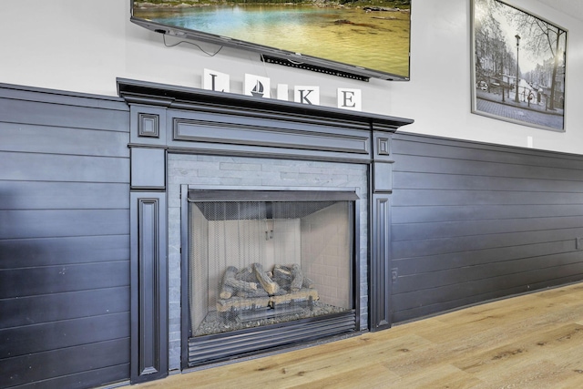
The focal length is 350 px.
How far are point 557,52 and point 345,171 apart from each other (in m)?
3.07

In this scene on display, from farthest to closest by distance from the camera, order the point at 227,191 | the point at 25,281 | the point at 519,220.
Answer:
1. the point at 519,220
2. the point at 227,191
3. the point at 25,281

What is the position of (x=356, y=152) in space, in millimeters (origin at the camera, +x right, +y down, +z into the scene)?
(442, -284, 2373)

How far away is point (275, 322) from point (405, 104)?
6.18 ft

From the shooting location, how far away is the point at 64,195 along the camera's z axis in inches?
63.9

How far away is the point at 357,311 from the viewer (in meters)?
2.38

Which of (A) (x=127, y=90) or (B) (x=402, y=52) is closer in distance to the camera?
(A) (x=127, y=90)

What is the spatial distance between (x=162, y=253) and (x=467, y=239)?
8.03 feet

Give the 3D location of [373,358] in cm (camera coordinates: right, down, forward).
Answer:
(47, 95, 203)

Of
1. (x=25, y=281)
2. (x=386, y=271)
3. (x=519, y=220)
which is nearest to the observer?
(x=25, y=281)

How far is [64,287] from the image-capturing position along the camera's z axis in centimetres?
162

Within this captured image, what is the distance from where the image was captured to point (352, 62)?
2336mm

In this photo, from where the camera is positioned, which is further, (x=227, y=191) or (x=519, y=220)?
(x=519, y=220)

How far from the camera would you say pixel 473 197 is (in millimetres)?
3002

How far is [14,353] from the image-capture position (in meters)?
1.53

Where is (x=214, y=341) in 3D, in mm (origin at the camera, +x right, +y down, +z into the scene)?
(-426, 812, 1936)

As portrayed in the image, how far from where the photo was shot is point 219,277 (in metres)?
2.01

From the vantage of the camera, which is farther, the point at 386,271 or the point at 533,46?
the point at 533,46

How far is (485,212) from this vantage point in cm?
307

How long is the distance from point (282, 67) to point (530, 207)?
2.80 metres

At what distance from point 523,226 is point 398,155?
1.70 m

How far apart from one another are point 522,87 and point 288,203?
111 inches

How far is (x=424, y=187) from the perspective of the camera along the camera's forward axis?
8.99 feet
